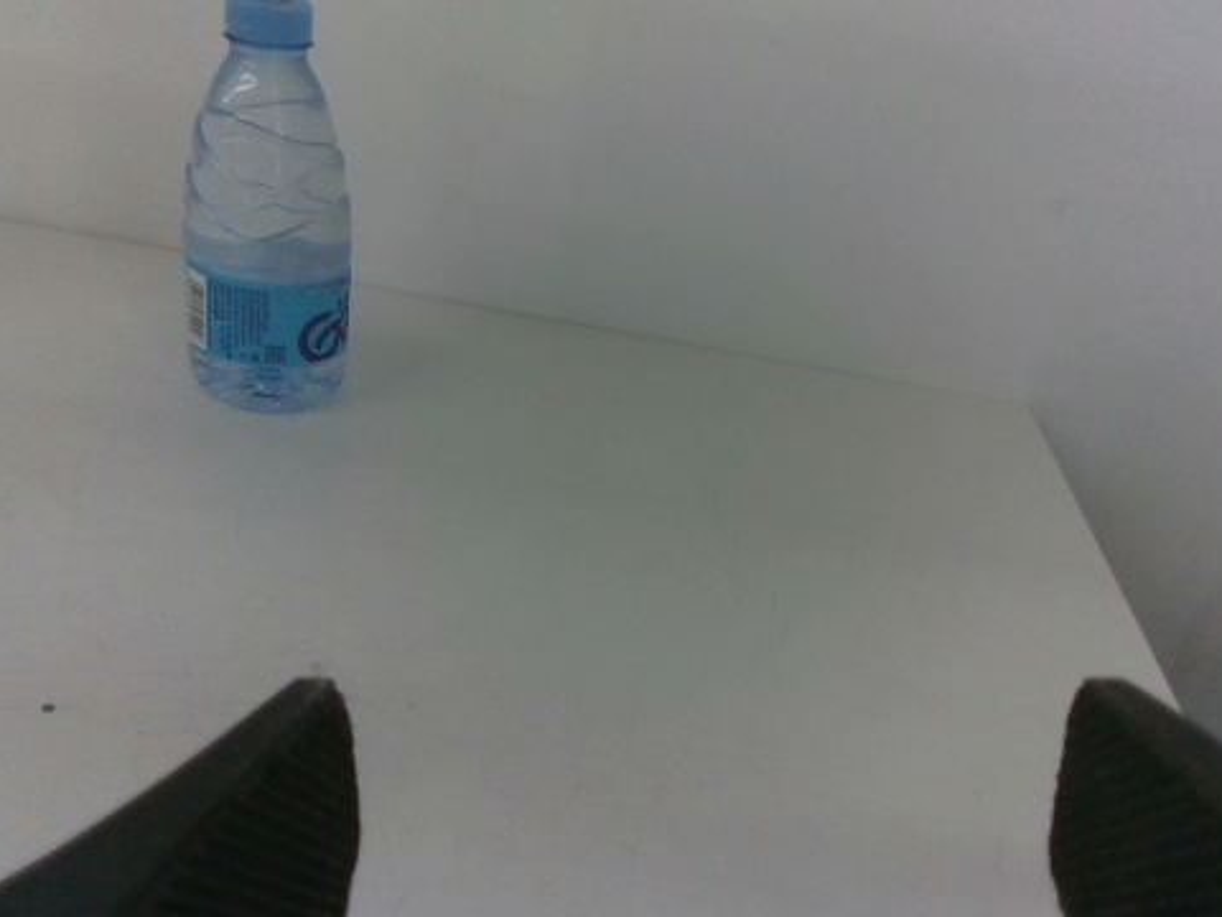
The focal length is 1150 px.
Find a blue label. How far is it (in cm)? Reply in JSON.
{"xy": [258, 322], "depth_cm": 48.2}
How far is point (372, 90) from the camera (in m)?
0.59
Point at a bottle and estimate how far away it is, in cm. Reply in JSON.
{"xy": [266, 192], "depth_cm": 45.8}
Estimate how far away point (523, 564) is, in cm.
43.8
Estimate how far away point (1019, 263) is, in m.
0.63
